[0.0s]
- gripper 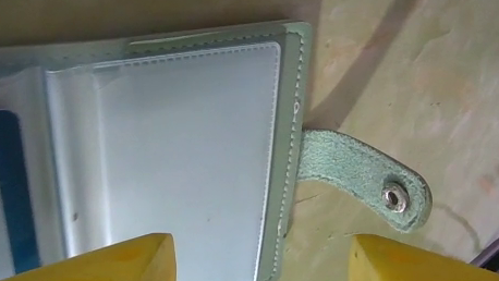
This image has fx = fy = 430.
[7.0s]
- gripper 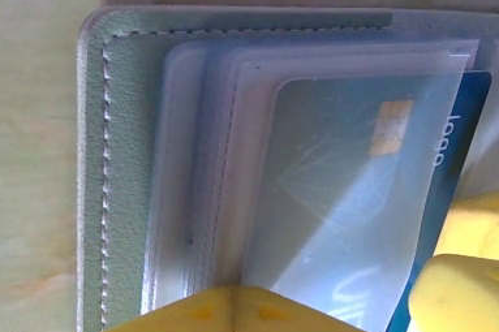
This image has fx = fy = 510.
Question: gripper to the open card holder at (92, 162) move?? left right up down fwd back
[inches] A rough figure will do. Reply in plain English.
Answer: The displacement from the fingertips to the open card holder at (92, 162) in the end-effector frame is 1in left, 1in up and 0in back.

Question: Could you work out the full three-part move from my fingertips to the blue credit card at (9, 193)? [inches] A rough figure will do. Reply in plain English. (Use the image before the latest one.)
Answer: The arm brings its fingertips to the blue credit card at (9, 193) by translating the gripper 2in left, 1in up and 0in back.

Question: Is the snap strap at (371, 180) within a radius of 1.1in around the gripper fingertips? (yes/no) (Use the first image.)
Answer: No.

